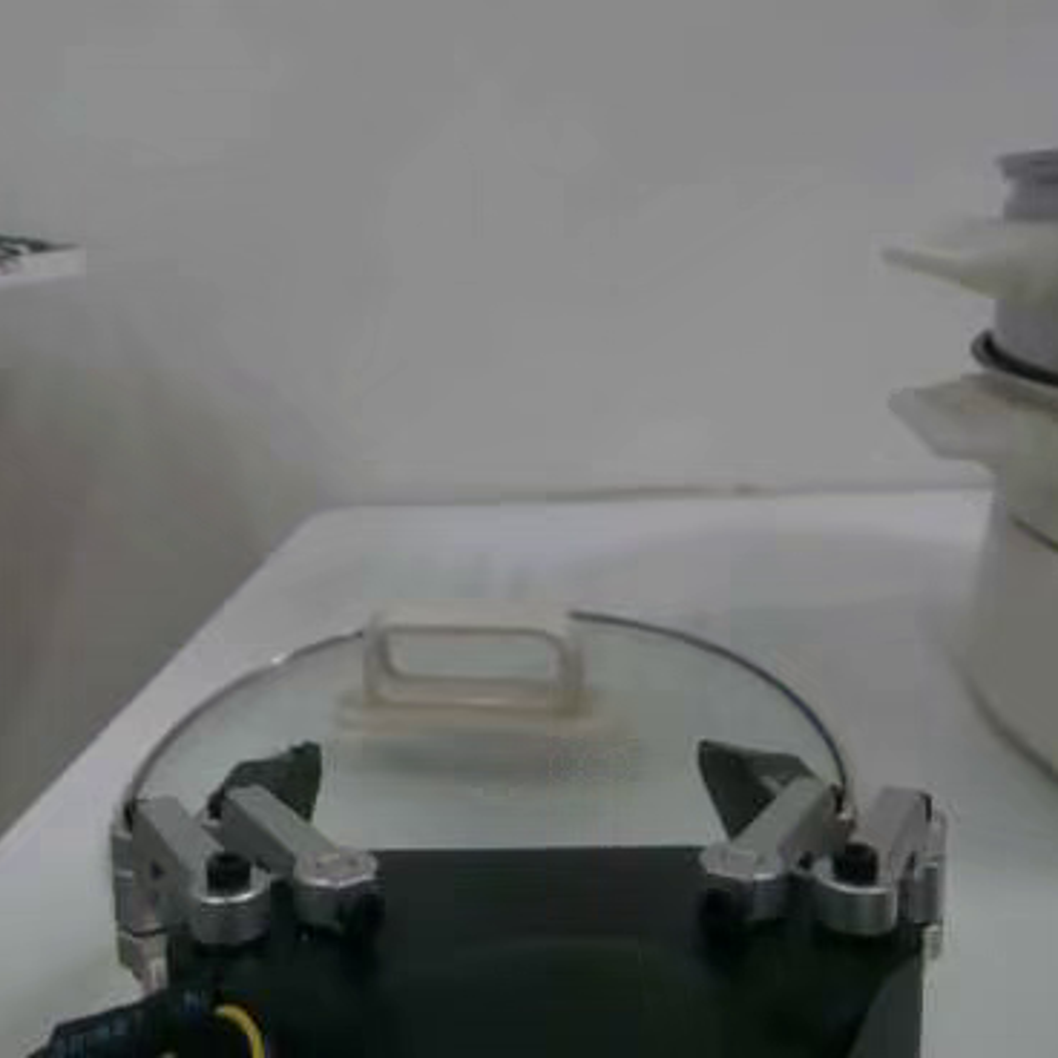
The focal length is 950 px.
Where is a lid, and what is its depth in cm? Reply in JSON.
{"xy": [507, 723], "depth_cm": 36.7}
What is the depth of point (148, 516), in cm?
77.9
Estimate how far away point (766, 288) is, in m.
0.65
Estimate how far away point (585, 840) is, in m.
0.34
